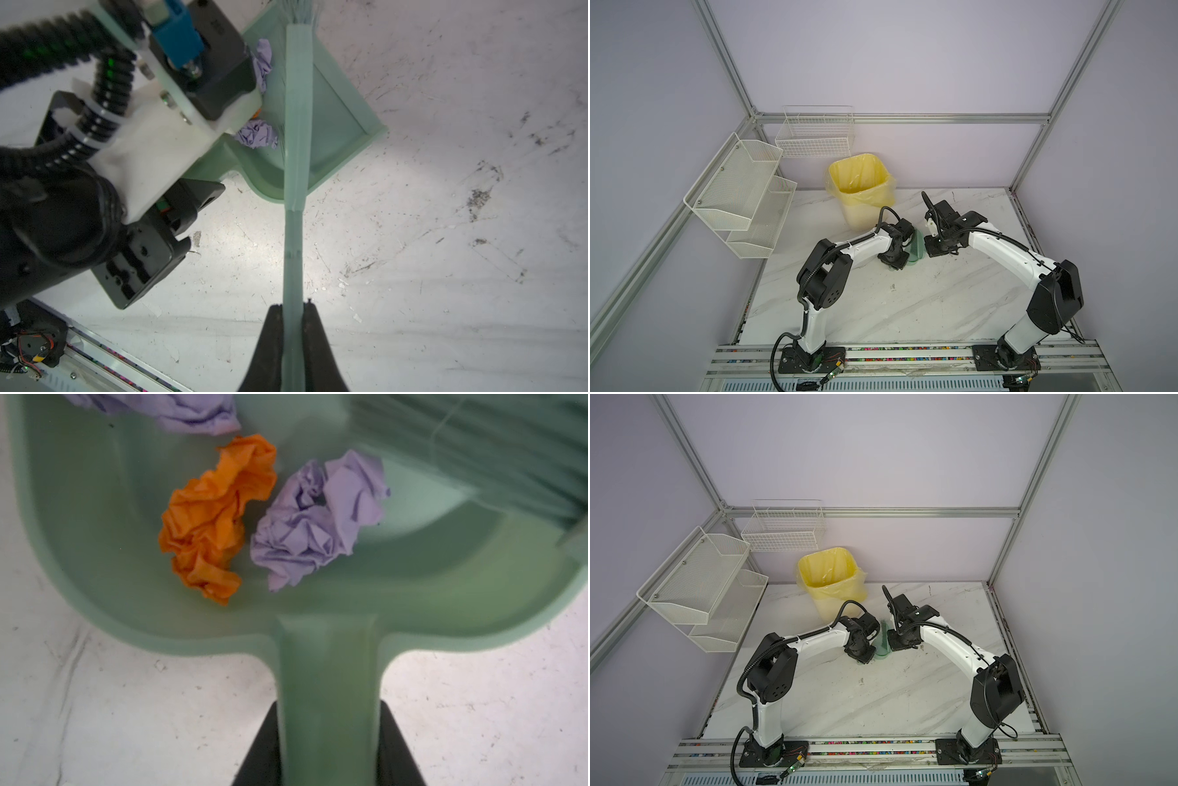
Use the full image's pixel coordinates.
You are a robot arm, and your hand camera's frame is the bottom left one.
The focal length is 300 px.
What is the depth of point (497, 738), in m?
0.131
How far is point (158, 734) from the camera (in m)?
0.122
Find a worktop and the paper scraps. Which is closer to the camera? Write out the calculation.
Worktop: at (51, 725), depth ≈ 11.8 cm
Paper scraps: at (208, 522), depth ≈ 8.4 cm
Comparison: 8.4 < 11.8
Closer to the camera: paper scraps
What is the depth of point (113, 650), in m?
0.110
